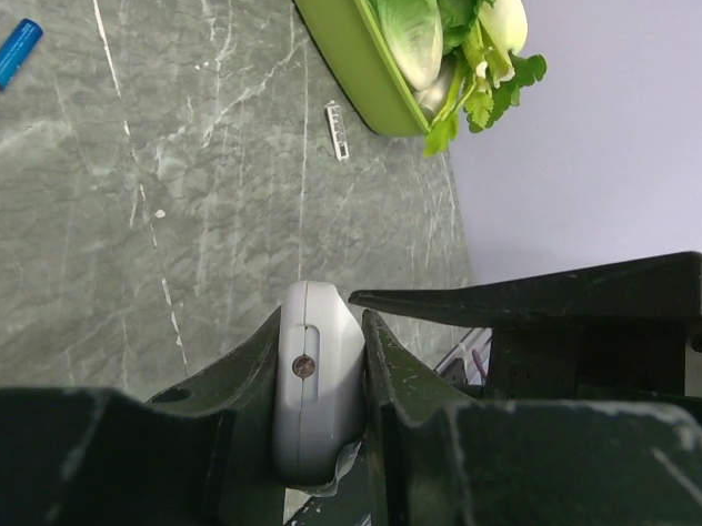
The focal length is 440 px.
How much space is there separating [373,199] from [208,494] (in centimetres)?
47.5

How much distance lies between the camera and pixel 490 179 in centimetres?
77.2

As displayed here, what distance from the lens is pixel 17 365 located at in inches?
8.28

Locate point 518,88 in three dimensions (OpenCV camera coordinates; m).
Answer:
(0.193, -0.202, 0.500)

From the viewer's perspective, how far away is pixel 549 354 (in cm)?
18.0

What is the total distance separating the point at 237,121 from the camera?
1.153ft

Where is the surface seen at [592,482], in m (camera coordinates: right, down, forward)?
(0.017, 0.016, 0.030)

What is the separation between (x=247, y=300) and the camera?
33.8cm

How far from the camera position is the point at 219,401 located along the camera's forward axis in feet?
0.23

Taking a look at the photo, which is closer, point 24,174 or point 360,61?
point 24,174

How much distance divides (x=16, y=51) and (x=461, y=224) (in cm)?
66.4

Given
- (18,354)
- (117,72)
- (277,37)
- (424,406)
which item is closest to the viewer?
(424,406)

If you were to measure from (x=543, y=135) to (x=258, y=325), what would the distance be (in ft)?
1.97

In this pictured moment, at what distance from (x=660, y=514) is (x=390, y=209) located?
1.746 feet

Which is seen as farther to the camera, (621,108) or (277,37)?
(621,108)

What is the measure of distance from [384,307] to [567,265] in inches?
26.03

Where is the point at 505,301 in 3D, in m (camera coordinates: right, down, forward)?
(0.056, 0.014, 0.158)

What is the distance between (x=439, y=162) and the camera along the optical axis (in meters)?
0.72

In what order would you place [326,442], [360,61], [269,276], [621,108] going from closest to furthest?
[326,442], [269,276], [360,61], [621,108]

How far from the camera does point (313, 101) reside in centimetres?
44.3

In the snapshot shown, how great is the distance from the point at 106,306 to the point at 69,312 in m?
0.02

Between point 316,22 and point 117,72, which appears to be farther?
point 316,22

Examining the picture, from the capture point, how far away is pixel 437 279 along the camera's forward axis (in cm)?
65.2
